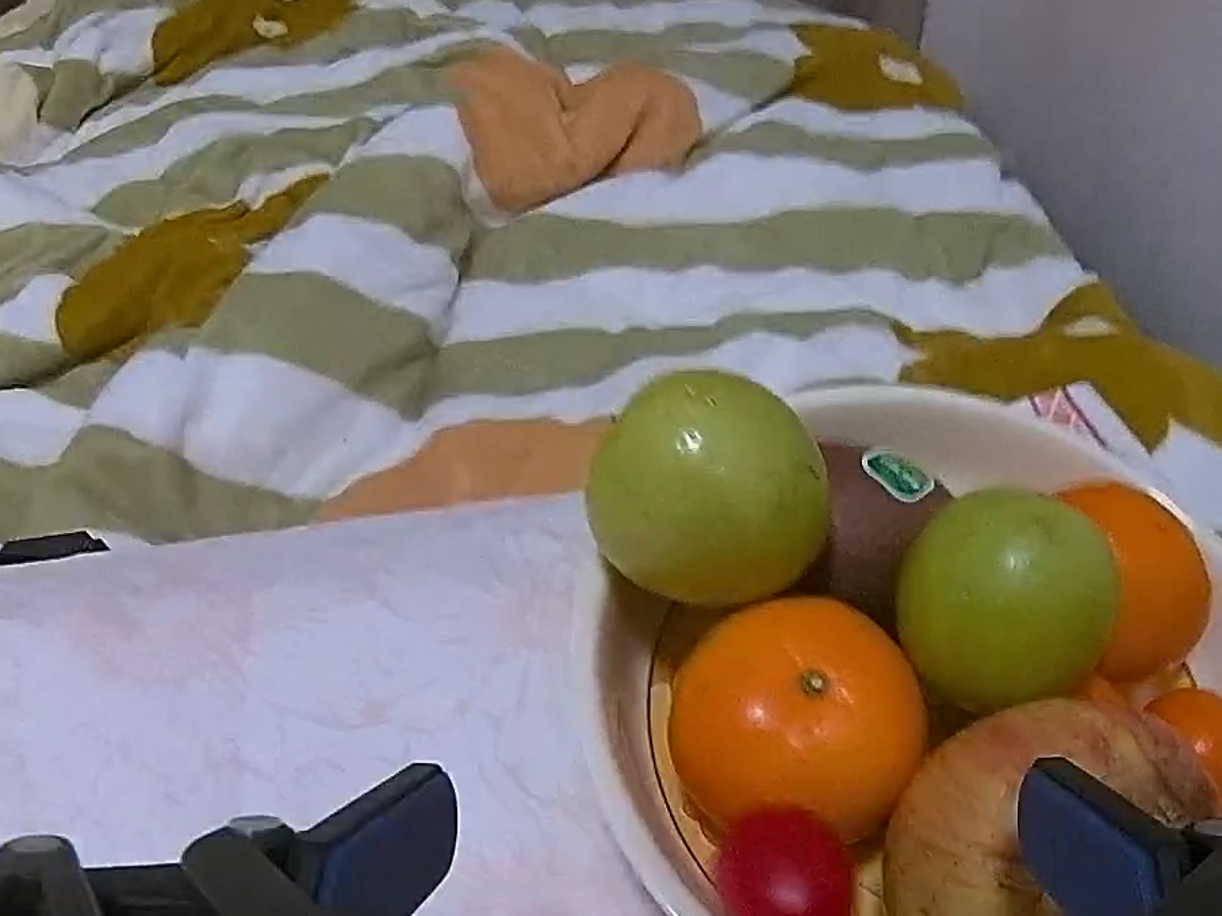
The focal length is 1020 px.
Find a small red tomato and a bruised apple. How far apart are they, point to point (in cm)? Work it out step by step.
Small red tomato: pixel (785, 885), depth ≈ 18.5 cm
Bruised apple: pixel (972, 892), depth ≈ 17.5 cm
Difference across the image ≈ 3.4 cm
Depth difference = 18.5 − 17.5 = 1.0 cm
Straight-line distance = √(difference across the image² + depth difference²) = √(3.4² + 1.0²) = 3.5 cm
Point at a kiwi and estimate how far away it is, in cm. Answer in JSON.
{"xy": [870, 513], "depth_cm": 25.3}
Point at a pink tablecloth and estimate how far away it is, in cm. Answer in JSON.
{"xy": [133, 689], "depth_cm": 23.1}
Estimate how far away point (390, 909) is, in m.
0.122
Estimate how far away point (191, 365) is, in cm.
49.1
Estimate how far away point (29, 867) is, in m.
0.081
